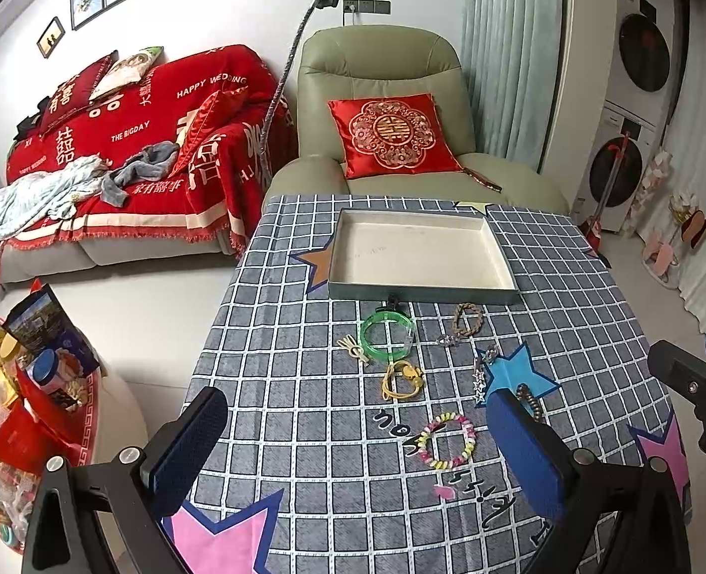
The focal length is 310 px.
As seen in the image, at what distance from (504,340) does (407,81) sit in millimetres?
1205

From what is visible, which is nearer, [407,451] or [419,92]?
[407,451]

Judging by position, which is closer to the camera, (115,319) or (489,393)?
(489,393)

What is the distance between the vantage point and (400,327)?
0.428m

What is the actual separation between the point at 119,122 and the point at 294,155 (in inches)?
44.06

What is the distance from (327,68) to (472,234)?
1.007 meters

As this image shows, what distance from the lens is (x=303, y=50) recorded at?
1.063 meters

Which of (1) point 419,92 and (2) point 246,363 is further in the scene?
(1) point 419,92

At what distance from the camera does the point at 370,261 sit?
20.52 inches

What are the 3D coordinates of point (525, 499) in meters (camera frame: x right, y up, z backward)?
(0.193, -0.234, -0.244)

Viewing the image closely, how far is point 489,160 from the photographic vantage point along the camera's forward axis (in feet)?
3.551

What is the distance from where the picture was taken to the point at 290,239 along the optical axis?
0.581 m

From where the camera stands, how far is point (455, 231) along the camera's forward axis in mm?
591

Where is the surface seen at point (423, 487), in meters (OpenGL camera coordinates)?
(0.075, -0.211, -0.272)

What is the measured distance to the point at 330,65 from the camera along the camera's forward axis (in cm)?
106.0

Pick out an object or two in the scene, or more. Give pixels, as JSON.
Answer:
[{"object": "pastel bead bracelet", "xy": [448, 441]}]

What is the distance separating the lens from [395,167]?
3.284 feet

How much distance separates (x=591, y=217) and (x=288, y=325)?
1793 mm
